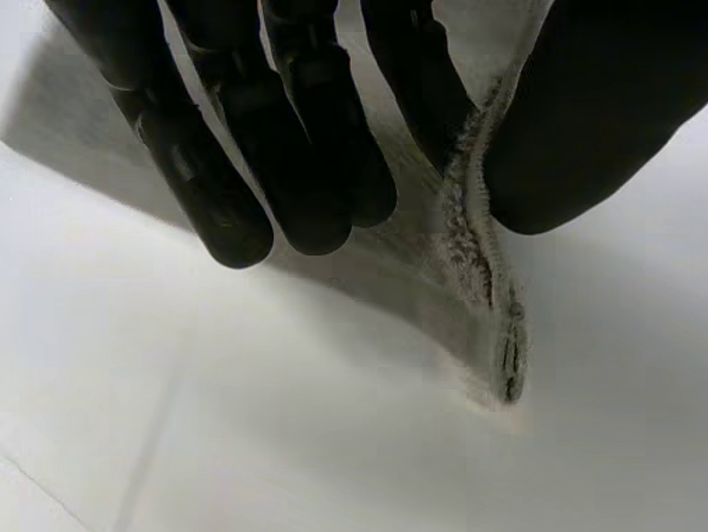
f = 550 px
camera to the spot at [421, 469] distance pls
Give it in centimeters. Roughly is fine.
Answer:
26 cm
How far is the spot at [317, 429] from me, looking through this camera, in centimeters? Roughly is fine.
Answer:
28 cm
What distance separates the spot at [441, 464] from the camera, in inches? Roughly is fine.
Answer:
10 in
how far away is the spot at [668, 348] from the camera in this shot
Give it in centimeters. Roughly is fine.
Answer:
24 cm
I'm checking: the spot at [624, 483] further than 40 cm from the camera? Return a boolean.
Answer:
False
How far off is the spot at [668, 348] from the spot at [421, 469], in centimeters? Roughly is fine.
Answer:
13 cm
